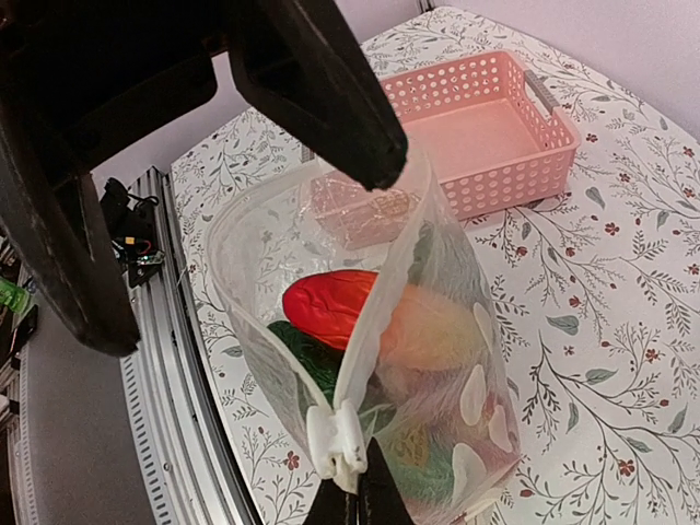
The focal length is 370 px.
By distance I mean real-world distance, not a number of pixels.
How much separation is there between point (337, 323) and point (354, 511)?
0.413 feet

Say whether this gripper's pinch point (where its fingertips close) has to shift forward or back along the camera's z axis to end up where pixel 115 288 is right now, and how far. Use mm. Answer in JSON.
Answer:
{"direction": "back", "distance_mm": 37}

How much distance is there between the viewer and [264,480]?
32.9 cm

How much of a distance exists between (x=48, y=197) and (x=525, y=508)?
0.355m

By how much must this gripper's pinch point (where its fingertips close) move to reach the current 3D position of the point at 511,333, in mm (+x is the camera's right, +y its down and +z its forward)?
(149, 16, 233)

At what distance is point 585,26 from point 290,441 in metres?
0.698

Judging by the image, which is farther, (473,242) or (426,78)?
(426,78)

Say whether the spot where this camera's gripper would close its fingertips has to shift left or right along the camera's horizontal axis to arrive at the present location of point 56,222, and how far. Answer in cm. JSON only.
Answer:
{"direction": "left", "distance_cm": 4.5}

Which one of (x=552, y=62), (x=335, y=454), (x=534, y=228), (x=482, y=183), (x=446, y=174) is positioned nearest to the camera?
(x=335, y=454)

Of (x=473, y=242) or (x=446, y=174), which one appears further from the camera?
(x=446, y=174)

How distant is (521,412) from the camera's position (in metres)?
0.288

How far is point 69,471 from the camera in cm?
40.6

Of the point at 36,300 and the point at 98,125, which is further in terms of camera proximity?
the point at 36,300

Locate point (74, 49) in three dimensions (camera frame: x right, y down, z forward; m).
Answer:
(-0.073, -0.056, 0.069)

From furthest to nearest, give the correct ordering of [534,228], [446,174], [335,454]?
[446,174] > [534,228] > [335,454]

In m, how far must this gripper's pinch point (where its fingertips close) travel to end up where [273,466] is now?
0.299

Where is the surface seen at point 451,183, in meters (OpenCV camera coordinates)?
(0.094, -0.073, 0.341)

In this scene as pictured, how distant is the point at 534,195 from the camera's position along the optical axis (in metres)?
0.369

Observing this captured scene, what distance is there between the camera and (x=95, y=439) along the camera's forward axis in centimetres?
42.1

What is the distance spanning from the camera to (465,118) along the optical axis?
0.481 m

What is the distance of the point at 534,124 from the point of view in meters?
0.405

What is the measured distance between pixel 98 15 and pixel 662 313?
44.0cm

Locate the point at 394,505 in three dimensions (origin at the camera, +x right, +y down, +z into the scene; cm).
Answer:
(0.8, 4.7, 6.1)

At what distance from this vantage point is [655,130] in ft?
1.207

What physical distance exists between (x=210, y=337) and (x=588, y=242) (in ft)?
1.495

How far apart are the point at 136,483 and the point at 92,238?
48.0cm

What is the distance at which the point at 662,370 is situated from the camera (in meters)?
0.252
